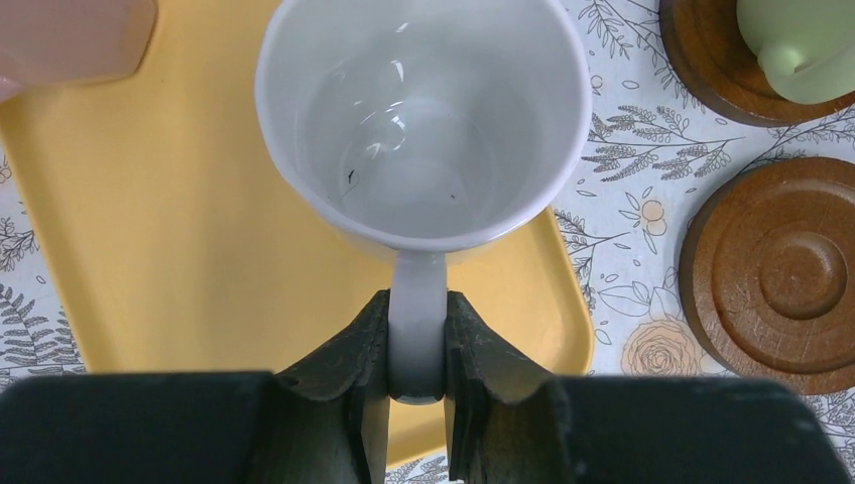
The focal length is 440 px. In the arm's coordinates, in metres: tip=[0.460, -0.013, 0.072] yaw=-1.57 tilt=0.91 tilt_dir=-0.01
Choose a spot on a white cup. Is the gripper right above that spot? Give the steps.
White cup: pixel (422, 96)
Going straight down, the gripper lands at: (423, 301)
Gap right in the image ≈ 0.000 m
Gap up in the image ≈ 0.065 m
Image right, in the arm's axes = (cos(yaw), sin(yaw)) = (cos(-1.57), sin(-1.57)) = (0.001, -1.000)
Image up, in the arm's axes = (-sin(yaw), cos(yaw)) = (1.000, 0.001)
Move = gap right * image right + gap up * image up = 0.000 * (0.001, -1.000) + 0.065 * (1.000, 0.001) = (0.065, 0.000) m
Goal = tip + move = (0.460, -0.013) + (0.065, 0.000) = (0.525, -0.013) m
Length of the move = sqrt(0.065^2 + 0.000^2) = 0.065 m
Lined up (within 0.02 m)? 0.065 >= 0.02, so no
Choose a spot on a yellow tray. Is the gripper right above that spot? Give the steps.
Yellow tray: pixel (209, 277)
Going straight down, the gripper lands at: (423, 301)
Gap right in the image ≈ -0.102 m
Gap up in the image ≈ 0.006 m
Image right, in the arm's axes = (cos(yaw), sin(yaw)) = (cos(-1.57), sin(-1.57)) = (0.001, -1.000)
Image up, in the arm's axes = (-sin(yaw), cos(yaw)) = (1.000, 0.001)
Move = gap right * image right + gap up * image up = -0.102 * (0.001, -1.000) + 0.006 * (1.000, 0.001) = (0.006, 0.102) m
Goal = tip + move = (0.460, -0.013) + (0.006, 0.102) = (0.466, 0.089) m
Length of the move = sqrt(0.006^2 + 0.102^2) = 0.102 m
Lined up (within 0.02 m)? 0.102 >= 0.02, so no
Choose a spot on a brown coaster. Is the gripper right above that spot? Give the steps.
Brown coaster: pixel (767, 256)
Going straight down, the gripper lands at: (423, 301)
Gap right in the image ≈ 0.161 m
Gap up in the image ≈ 0.016 m
Image right, in the arm's axes = (cos(yaw), sin(yaw)) = (cos(-1.57), sin(-1.57)) = (0.001, -1.000)
Image up, in the arm's axes = (-sin(yaw), cos(yaw)) = (1.000, 0.001)
Move = gap right * image right + gap up * image up = 0.161 * (0.001, -1.000) + 0.016 * (1.000, 0.001) = (0.016, -0.161) m
Goal = tip + move = (0.460, -0.013) + (0.016, -0.161) = (0.476, -0.174) m
Length of the move = sqrt(0.016^2 + (-0.161)^2) = 0.162 m
Lined up (within 0.02 m)? 0.162 >= 0.02, so no
